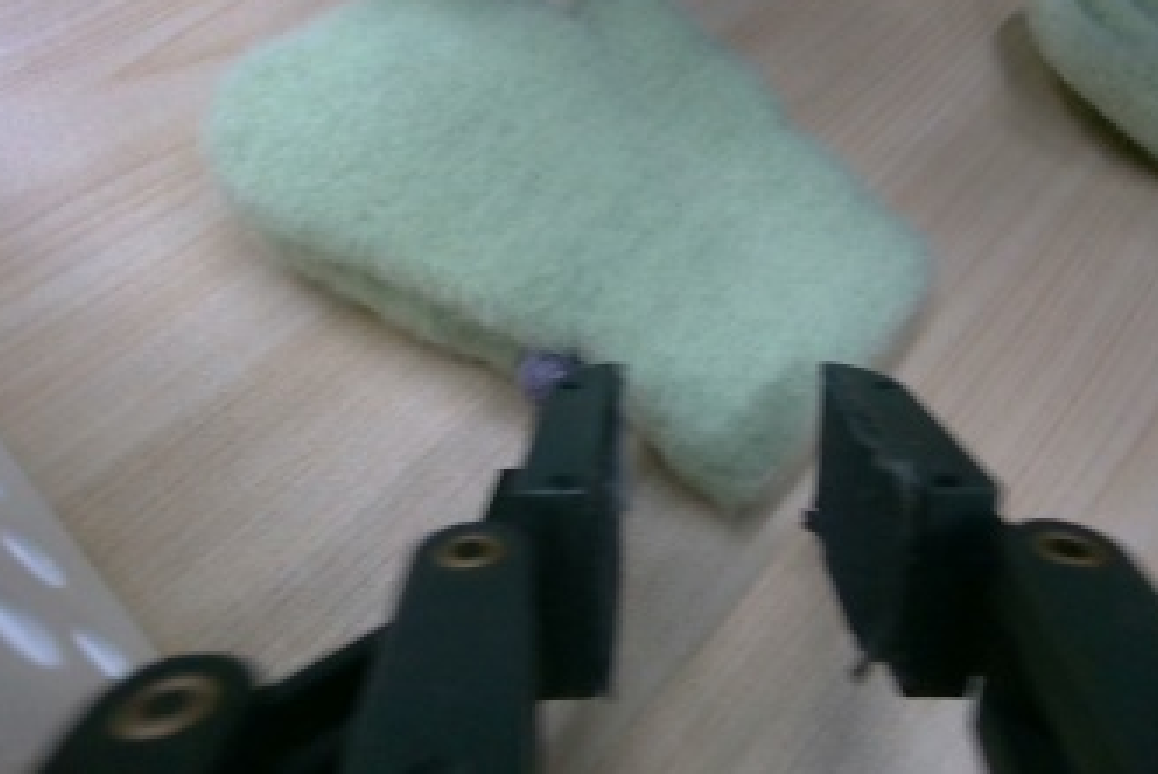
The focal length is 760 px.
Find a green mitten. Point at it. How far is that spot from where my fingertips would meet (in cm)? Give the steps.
Where the fingertips would meet: pixel (726, 422), depth ≈ 11.4 cm
Green mitten: pixel (568, 229), depth ≈ 10.1 cm
Ahead = object depth - fingertip depth = 10.1 - 11.4 = -1.3 cm
Right of the fingertips ≈ -2.2 cm
Down from the fingertips ≈ -2.6 cm
Total distance = √(ahead² + right² + down²) = √((-1.3)² + (-2.2)² + (-2.6)²) = 3.6 cm
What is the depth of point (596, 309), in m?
0.099
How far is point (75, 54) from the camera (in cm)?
14.7
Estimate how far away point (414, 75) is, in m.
0.125
